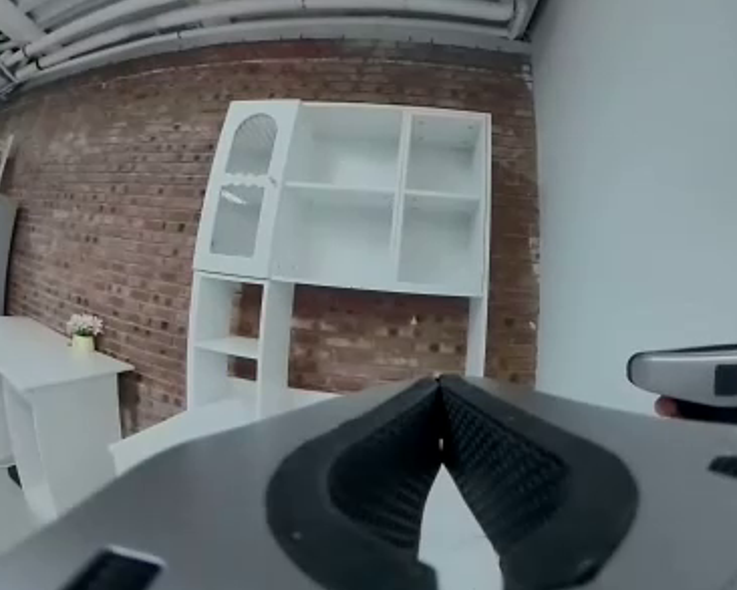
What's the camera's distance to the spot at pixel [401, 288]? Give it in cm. 93.5
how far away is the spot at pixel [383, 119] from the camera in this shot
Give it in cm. 99.8
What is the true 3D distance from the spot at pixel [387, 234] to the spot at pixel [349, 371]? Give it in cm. 57.9
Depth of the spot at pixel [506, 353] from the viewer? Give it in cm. 119.7
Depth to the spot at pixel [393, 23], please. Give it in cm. 106.1
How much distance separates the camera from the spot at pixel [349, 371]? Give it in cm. 128.7
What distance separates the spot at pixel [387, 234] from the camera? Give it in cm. 116.6
